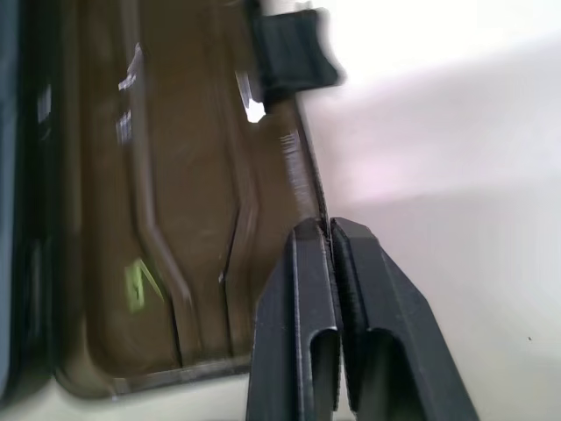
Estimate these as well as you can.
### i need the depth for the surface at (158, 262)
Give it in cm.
~10.7 cm

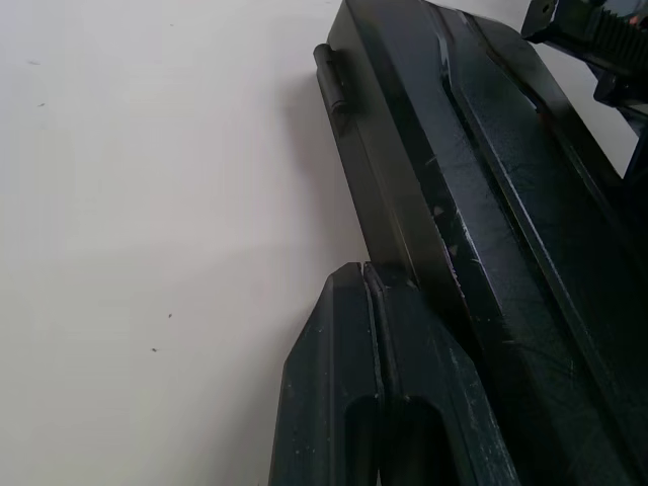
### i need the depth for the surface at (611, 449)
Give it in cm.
~6.6 cm

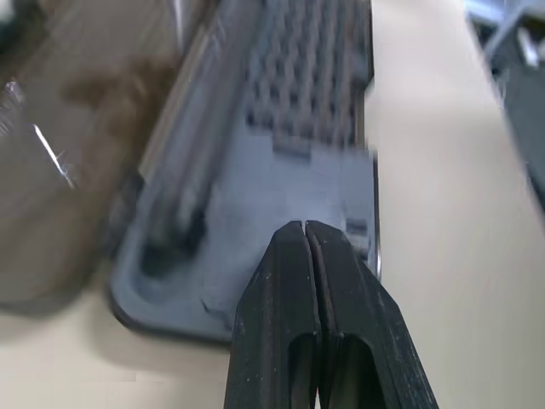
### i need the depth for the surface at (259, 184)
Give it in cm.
~11.0 cm

